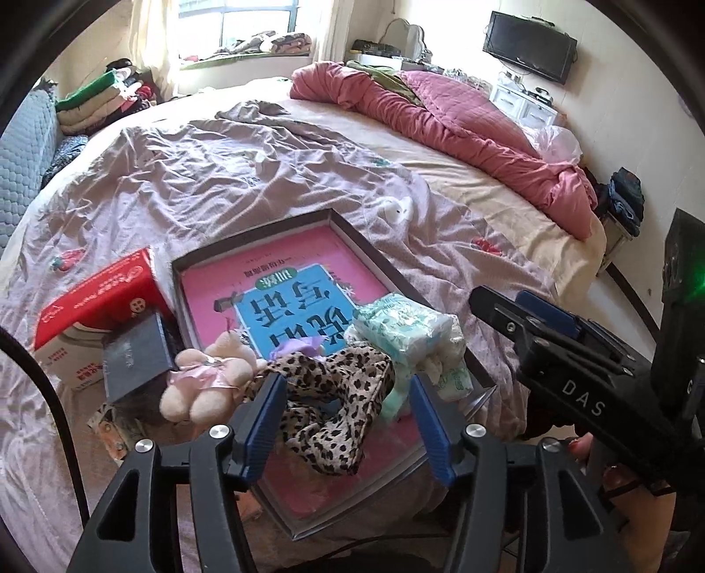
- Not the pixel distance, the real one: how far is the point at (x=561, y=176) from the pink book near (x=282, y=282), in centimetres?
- They're about 79.8 cm apart.
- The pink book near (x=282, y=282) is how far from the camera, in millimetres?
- It's roughly 302 mm from the lens.
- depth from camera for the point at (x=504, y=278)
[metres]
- Depth: 0.358 m.
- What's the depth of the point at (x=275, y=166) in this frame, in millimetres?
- Around 437 mm.
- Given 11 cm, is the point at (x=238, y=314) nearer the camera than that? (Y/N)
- N.
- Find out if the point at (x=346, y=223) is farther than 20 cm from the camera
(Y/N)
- Y.
